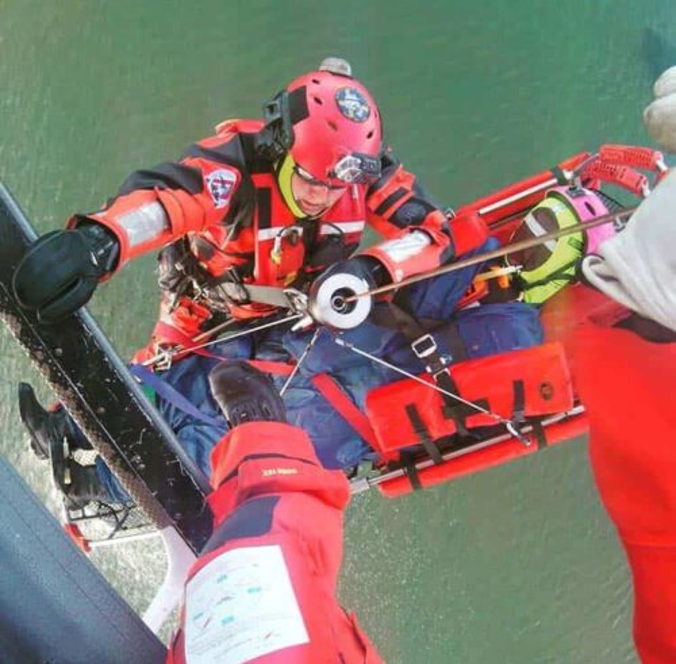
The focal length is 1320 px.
Let me know the depth of the red jacket seen at (260, 218). [feet] Roughly is fine.
Around 10 feet
The rescue swimmer in red suit seen at (271, 241) is how far from the camera in feet? Roughly is fine.
Around 10 feet
Hey, which is nearer the camera, the red helmet or the black glove seen at (64, 271)?
The black glove
